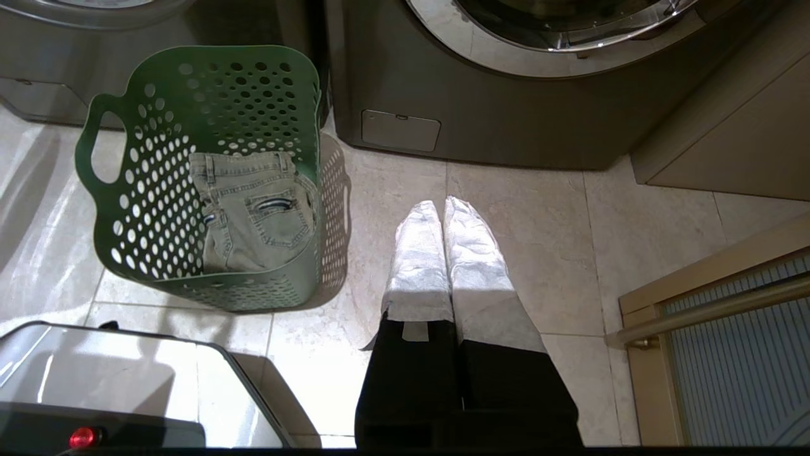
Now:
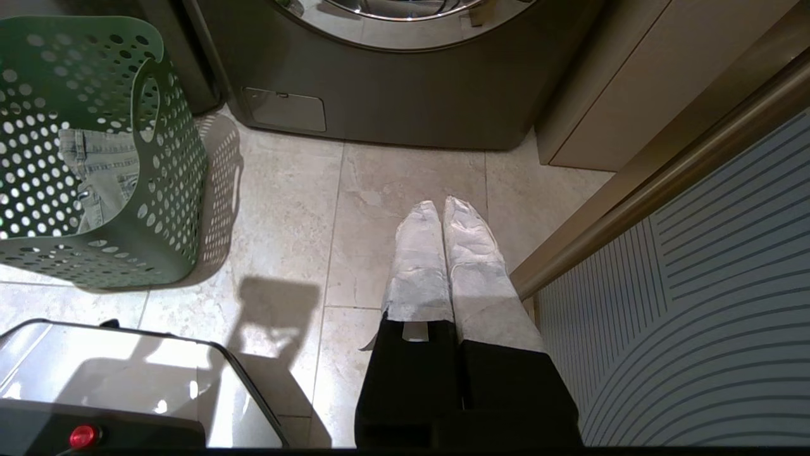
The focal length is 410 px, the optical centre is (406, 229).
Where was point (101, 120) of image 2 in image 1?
[221, 142]
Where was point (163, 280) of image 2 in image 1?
[290, 303]
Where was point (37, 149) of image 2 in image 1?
[175, 174]
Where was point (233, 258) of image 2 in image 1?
[352, 279]
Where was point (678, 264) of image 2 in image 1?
out of view
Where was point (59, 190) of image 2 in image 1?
[190, 214]
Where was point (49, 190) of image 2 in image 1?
[183, 214]
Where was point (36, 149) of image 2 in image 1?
[175, 174]
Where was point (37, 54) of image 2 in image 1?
[183, 82]
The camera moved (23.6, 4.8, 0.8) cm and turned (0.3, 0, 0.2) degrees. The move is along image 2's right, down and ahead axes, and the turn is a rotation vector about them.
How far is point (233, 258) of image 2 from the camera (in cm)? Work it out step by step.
In image 1: (352, 279)
Lens distortion: small
With the camera's turn undone = (352, 279) rotated by (-0.3, 0, -0.2) degrees = (352, 281)
Disparity in x = 352 − 233 = 119 px
Pixels from centre = 352 − 406 = -54 px
Depth = (focal length × move right − pixels from centre × move ahead) ÷ disparity = (410 × 23.6 − (-54) × 0.8) ÷ 119 = (9676 − (-43.2)) ÷ 119 = 9719.2 ÷ 119 = 81.7 cm
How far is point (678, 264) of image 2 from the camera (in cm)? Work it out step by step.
In image 1: out of view, so can't triangulate
Depth ≈ 38.8 cm
